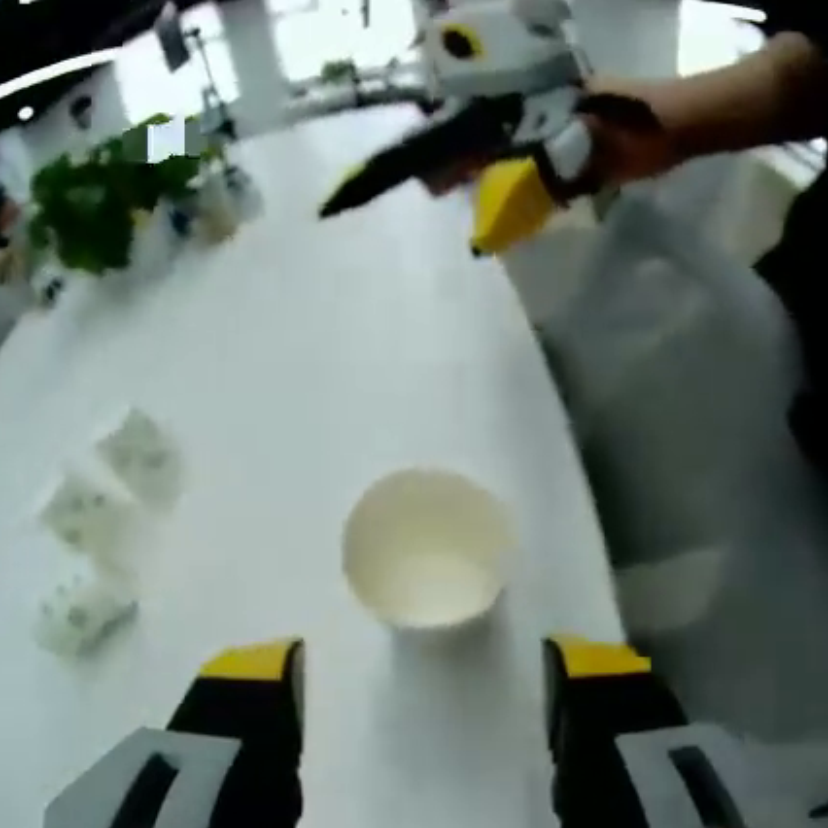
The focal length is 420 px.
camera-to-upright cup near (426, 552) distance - 16 centimetres
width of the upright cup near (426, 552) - 7 centimetres
